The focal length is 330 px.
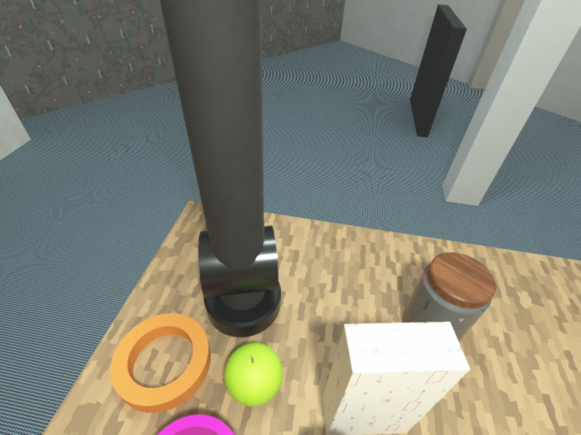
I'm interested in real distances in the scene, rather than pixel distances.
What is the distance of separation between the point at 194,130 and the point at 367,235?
416 mm

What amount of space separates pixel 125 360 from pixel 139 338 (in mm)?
29

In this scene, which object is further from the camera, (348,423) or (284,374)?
(284,374)

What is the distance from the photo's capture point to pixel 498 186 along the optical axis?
1.829 m

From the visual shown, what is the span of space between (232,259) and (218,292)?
0.176 feet

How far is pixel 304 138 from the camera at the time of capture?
6.981 feet

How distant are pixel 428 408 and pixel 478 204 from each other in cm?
162.2

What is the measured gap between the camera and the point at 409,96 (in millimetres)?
2663

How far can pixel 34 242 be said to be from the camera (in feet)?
4.627

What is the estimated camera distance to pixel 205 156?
0.265 m

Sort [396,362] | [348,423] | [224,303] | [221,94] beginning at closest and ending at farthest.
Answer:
[221,94] → [396,362] → [348,423] → [224,303]

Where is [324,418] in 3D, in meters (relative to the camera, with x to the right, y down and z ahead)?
(0.039, 0.231, 0.381)

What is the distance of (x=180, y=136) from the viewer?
2081 mm

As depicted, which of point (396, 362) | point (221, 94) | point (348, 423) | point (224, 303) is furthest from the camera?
point (224, 303)

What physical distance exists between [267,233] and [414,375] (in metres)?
0.214

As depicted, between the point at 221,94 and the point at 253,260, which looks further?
the point at 253,260

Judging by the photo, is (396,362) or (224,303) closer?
(396,362)

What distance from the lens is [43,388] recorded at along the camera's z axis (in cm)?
99.9

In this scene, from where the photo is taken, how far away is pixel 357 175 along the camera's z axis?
6.075 feet

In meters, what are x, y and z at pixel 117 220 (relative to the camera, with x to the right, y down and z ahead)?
(-0.795, 0.015, 1.523)

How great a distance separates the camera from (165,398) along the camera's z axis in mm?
368

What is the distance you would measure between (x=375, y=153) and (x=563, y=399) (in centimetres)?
174.4

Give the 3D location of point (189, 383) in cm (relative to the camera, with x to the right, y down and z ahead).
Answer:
(-11.5, 19.1, 38.0)
